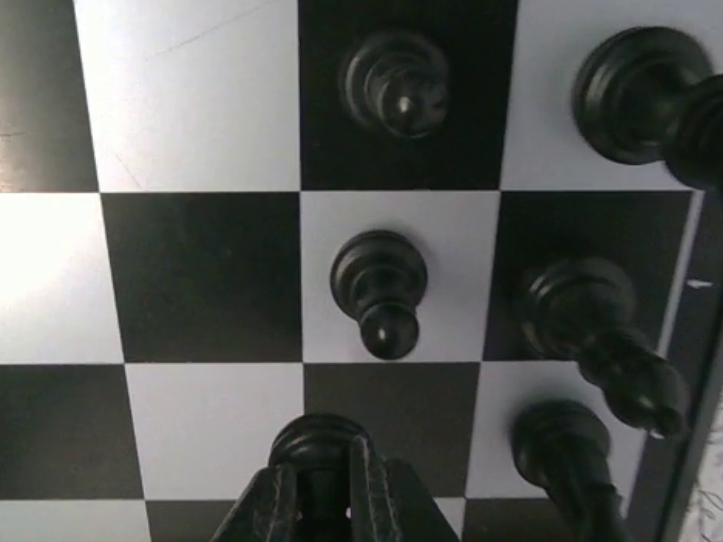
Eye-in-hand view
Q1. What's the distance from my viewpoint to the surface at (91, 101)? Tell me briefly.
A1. Somewhere near 0.096 metres.

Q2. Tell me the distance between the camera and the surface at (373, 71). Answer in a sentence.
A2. The depth is 0.089 metres.

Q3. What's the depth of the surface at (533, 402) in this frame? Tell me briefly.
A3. About 0.123 metres from the camera.

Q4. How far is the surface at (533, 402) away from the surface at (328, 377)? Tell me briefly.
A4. Estimated: 0.038 metres.

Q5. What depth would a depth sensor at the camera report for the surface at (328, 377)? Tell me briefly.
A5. 0.119 metres.

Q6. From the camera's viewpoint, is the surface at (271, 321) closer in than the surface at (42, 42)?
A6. No.

